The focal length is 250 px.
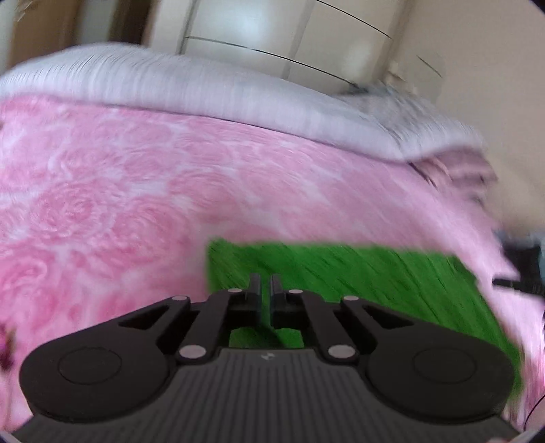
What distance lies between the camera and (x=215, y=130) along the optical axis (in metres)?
0.443

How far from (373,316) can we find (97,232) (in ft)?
0.669

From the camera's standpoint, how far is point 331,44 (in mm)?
1626

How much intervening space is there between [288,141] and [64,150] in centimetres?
43.1

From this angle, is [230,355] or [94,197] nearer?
[230,355]

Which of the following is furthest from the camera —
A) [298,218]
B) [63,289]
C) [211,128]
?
[211,128]

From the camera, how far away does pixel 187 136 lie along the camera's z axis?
1.263 feet

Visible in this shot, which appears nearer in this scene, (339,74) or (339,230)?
(339,230)

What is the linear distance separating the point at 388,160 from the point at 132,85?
75.5cm

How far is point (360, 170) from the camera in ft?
1.889

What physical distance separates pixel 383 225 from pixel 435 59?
193.1 cm

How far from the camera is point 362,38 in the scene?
158.9 cm

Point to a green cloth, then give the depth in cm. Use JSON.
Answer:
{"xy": [358, 276], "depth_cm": 22.9}

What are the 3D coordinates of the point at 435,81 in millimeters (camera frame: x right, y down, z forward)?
(1244, -1041, 1365)

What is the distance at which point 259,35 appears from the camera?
1.544 metres

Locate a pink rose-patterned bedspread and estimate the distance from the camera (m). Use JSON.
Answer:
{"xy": [119, 190], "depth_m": 0.230}

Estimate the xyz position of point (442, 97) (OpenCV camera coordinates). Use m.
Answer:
(1.234, -0.881, 1.319)

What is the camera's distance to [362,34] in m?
1.570

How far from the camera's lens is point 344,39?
5.239ft
